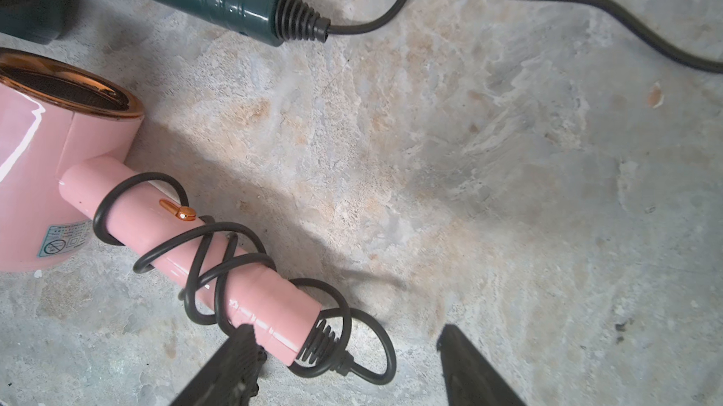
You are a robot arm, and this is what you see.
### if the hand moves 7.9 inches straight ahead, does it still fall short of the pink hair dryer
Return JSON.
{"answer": false}

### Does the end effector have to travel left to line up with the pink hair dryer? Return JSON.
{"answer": true}

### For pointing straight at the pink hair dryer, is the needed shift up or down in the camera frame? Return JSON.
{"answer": "up"}

